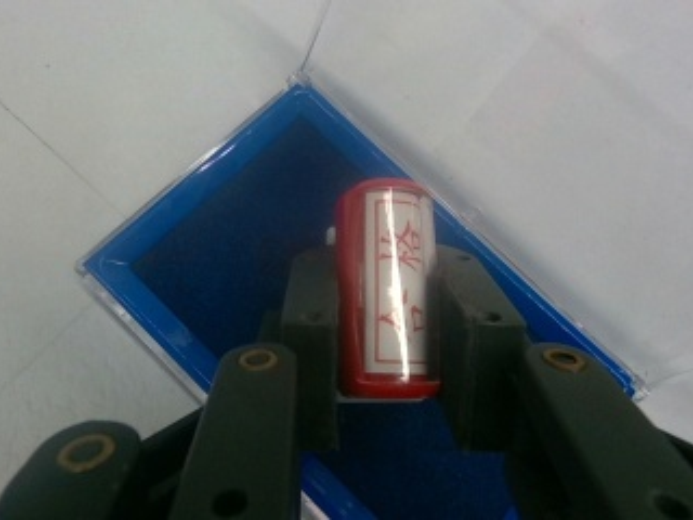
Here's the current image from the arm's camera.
**So how far away from us is the spot at pixel (195, 341) in this picture?**
12.2 cm.

**Find the distance between the spot at pixel (639, 70) and the spot at pixel (195, 341).**
19.1 cm.

**Is distance camera to the spot at pixel (76, 367) smaller than 9 cm? Write 1 for yes and 0 for no.**
0

**Between the spot at pixel (367, 469) and the spot at pixel (76, 367), how far is it?**
8.5 cm.

**Which one's further back, the spot at pixel (367, 469) or the spot at pixel (574, 180)?**
The spot at pixel (574, 180).

**Is the spot at pixel (490, 412) located more distant from the camera compared to the spot at pixel (639, 70)? Write 1 for yes and 0 for no.**
0

